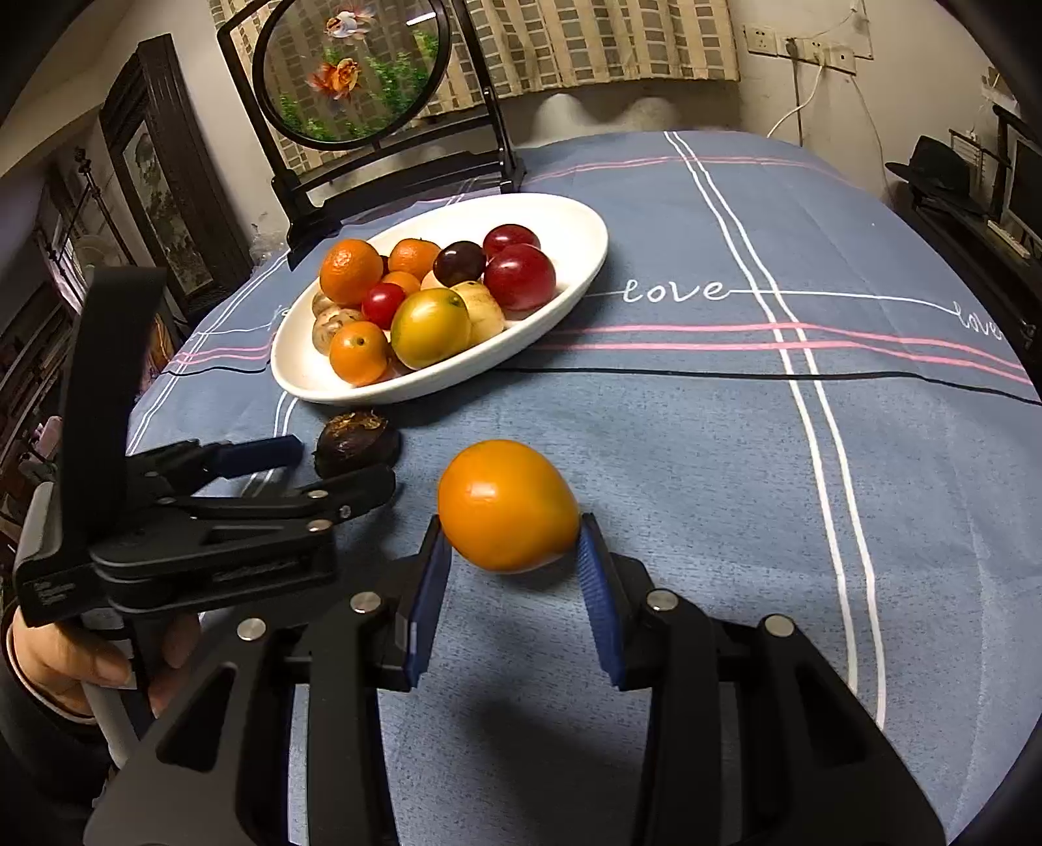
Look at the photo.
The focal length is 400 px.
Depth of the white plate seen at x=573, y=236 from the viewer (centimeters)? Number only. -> 26
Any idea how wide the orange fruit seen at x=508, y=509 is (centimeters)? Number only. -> 3
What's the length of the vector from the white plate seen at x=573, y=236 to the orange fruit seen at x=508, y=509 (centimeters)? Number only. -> 23
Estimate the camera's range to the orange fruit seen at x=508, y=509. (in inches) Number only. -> 4
